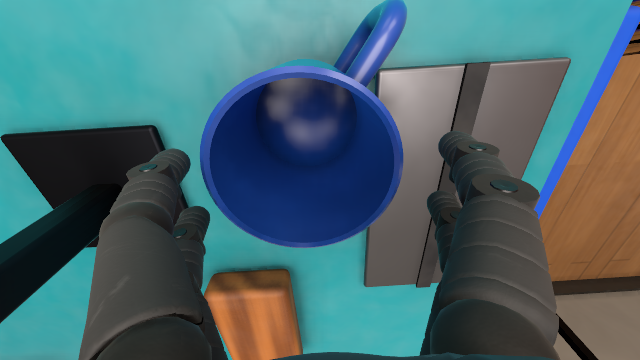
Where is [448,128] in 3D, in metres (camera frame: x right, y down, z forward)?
(0.102, -0.041, 0.189)

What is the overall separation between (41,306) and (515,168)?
55.1 centimetres

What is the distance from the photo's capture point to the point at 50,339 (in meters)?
0.331

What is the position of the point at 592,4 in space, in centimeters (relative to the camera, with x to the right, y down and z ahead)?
(18.1, -11.7, 15.8)

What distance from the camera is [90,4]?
0.492ft

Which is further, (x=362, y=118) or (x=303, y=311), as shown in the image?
(x=303, y=311)

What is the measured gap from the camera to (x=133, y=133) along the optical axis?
18.3 centimetres

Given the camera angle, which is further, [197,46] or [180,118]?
[180,118]

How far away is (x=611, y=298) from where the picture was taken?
1.569 meters

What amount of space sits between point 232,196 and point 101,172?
0.158 metres

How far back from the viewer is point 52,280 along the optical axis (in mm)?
273

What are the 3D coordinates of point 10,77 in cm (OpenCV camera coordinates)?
(-22.0, -7.3, 16.9)

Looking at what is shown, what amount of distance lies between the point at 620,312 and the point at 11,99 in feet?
8.658

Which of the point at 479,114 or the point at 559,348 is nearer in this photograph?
the point at 479,114

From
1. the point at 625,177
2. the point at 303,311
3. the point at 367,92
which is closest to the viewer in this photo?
the point at 367,92

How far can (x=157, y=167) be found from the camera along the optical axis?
3.99 inches

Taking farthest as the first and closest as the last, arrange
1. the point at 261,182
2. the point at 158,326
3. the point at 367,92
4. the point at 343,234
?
the point at 261,182
the point at 343,234
the point at 367,92
the point at 158,326

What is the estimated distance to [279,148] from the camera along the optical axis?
0.641 ft

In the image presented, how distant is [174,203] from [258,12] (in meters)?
0.135

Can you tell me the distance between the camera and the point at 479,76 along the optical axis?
6.62 inches

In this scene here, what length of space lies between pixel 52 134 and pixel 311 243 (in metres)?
0.219

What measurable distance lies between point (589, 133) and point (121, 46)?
1718mm

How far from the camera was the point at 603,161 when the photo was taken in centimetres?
120.7
